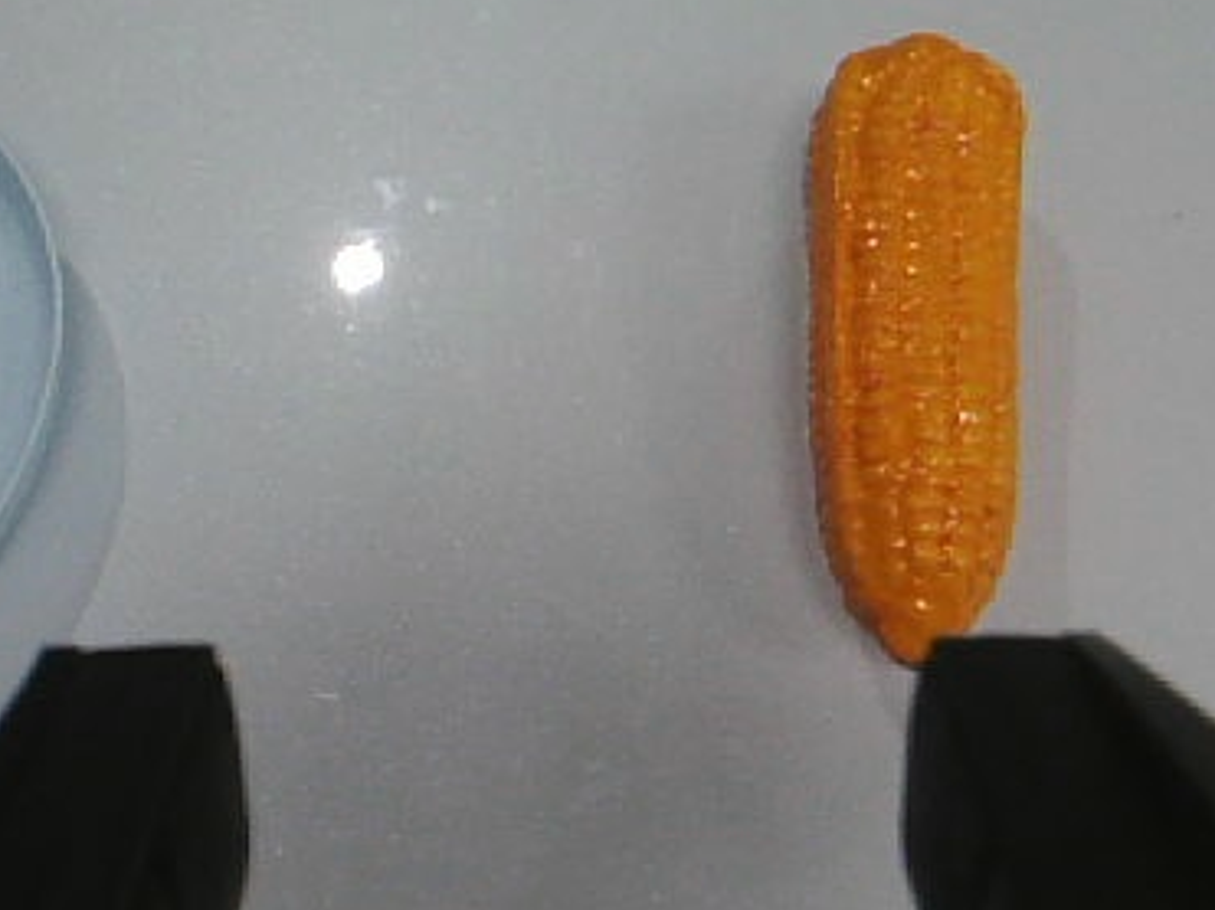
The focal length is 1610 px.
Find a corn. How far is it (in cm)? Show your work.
Pixel: (918, 129)
Endpoints: (907, 662), (919, 37)
Apparent size = sqrt((919 - 907)^2 + (662 - 37)^2) = 625 px
Physical size: about 13.3 cm
Distance from the camera = focal length * physical size / apparent size = 1610 * 13.3 / 625 = 34.3 cm
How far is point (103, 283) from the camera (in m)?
0.393
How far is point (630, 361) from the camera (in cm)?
36.7
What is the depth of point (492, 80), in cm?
40.8
